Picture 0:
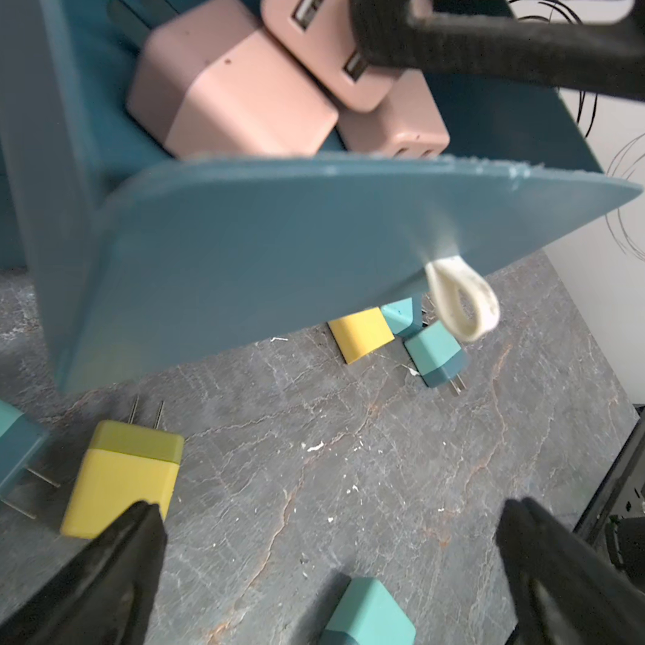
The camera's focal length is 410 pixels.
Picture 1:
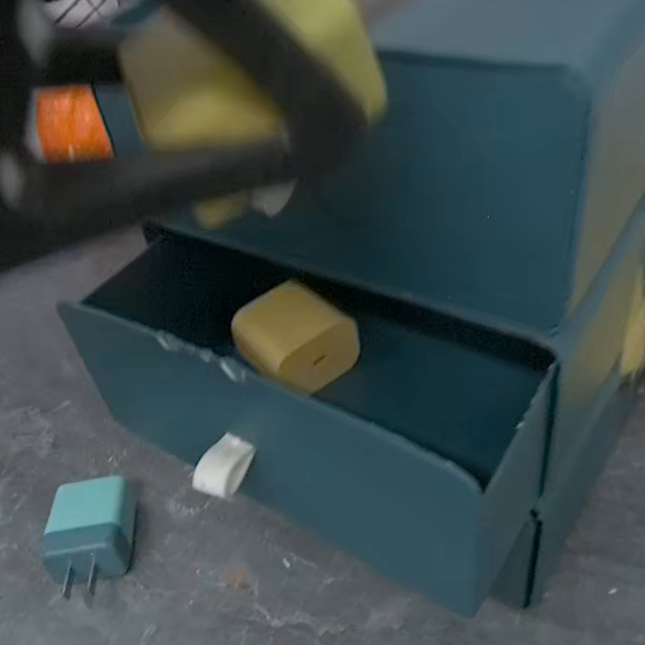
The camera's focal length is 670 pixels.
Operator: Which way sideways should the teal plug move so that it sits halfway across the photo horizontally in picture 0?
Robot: left
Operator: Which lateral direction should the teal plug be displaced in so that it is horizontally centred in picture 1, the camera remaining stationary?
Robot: right
